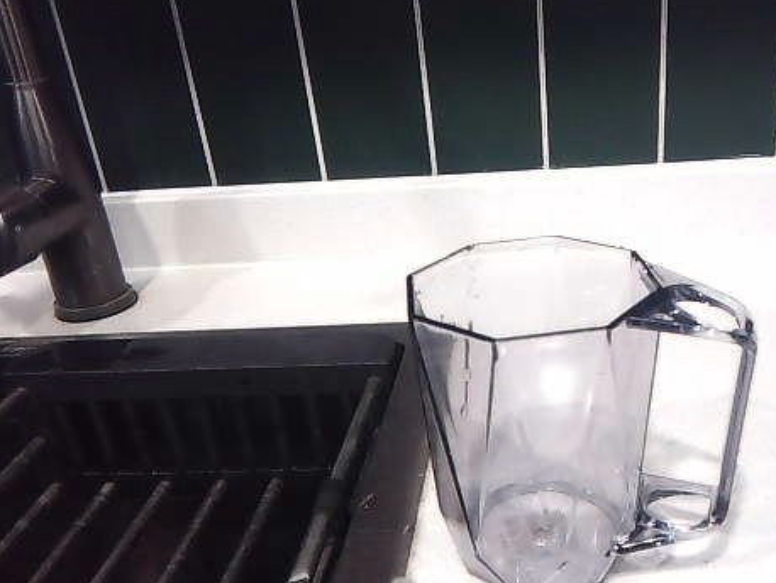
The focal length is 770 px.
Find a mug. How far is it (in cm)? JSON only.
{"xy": [575, 366], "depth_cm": 20.7}
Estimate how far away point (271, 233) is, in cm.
54.2
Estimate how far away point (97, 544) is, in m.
0.389
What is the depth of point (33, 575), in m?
0.366
